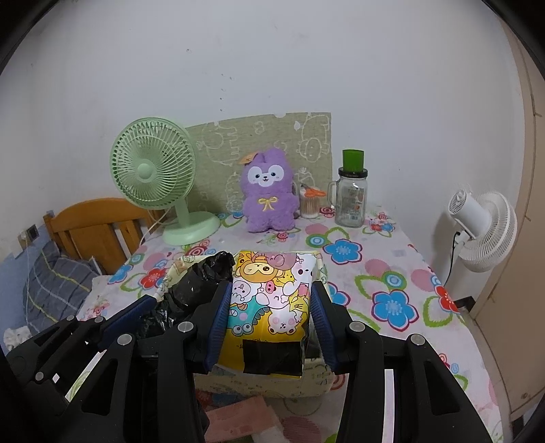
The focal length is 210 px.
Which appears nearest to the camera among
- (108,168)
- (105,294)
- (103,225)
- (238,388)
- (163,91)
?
(238,388)

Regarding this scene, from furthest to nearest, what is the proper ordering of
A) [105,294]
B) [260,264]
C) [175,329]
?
[105,294] → [260,264] → [175,329]

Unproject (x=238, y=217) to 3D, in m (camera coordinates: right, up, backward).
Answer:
(-0.094, 0.047, -0.612)

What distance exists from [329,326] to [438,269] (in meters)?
0.989

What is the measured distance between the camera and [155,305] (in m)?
0.128

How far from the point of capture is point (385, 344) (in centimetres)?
6.8

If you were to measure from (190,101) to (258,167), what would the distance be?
0.971ft

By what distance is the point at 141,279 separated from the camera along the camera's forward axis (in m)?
0.387

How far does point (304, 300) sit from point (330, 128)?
0.545 meters

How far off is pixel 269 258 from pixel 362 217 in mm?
418

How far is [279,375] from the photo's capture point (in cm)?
8.8

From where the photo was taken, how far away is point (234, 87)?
470mm

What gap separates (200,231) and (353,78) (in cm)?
59.7

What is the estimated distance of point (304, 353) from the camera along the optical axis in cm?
9.0

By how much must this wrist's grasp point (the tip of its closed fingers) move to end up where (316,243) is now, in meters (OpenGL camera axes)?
(0.099, 0.015, -0.322)

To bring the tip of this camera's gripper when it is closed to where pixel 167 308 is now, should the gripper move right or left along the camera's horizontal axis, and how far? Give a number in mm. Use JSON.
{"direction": "left", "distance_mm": 69}

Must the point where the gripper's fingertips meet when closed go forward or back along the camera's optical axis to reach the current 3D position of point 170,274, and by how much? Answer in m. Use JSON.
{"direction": "forward", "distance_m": 0.117}

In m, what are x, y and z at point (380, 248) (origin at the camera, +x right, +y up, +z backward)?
(0.235, -0.033, -0.405)

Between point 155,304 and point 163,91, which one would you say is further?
point 163,91

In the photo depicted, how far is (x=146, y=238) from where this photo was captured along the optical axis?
2.387 ft

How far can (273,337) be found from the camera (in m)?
0.095

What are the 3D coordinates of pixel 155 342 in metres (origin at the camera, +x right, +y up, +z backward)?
(-0.047, -0.044, -0.068)

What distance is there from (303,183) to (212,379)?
0.546 metres

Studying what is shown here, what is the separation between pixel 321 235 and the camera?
48.1 cm

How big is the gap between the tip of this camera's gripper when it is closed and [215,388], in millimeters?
147

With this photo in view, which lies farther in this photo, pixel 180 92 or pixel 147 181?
pixel 180 92

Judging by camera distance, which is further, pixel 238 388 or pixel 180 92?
pixel 180 92
